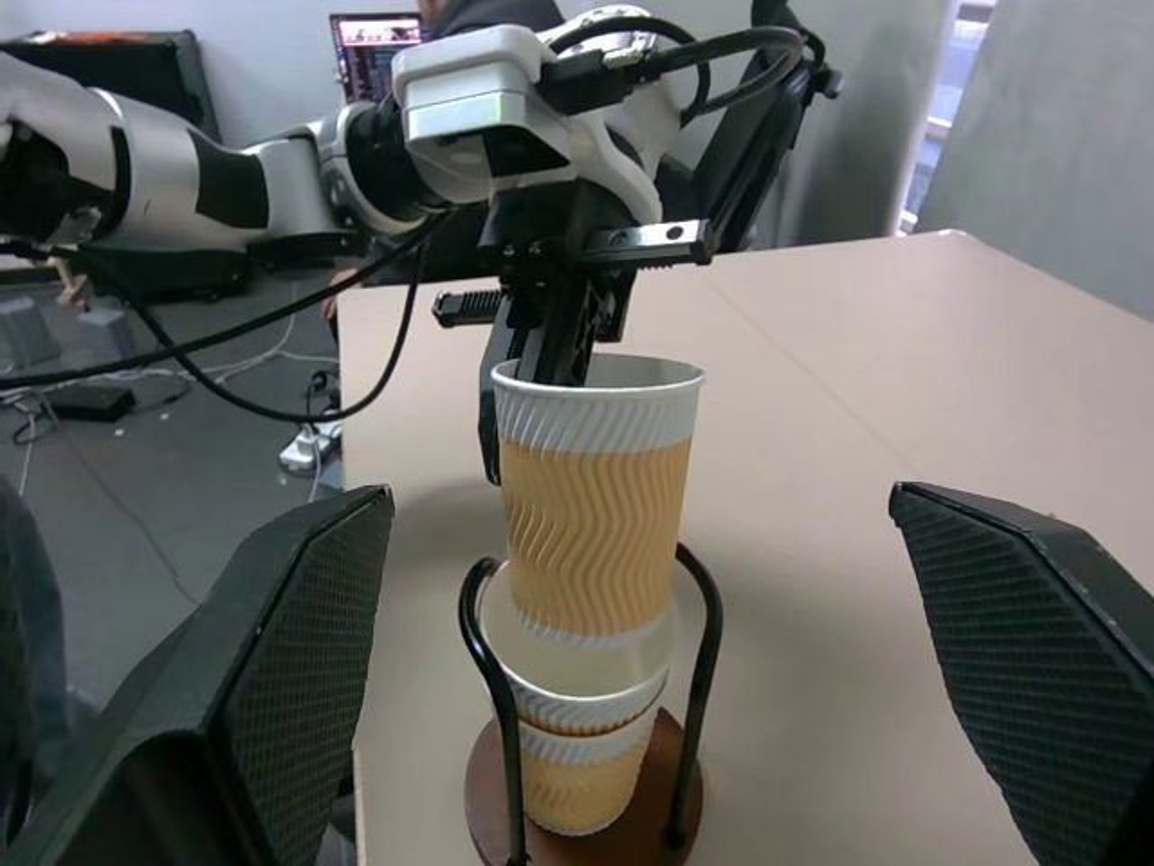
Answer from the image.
Does a 10 centimetres opening suffice to grasp the cup at pixel (595, 455) across its width? (Y/N) -> Y
Can you measure the holder at pixel (678, 834) to the cup at pixel (595, 455)? (in centimetres) Leave out the unit. -> 17.7
Estimate the camera's range to the cup at pixel (595, 455). (in centimetres) Leave out the unit. -> 19.3
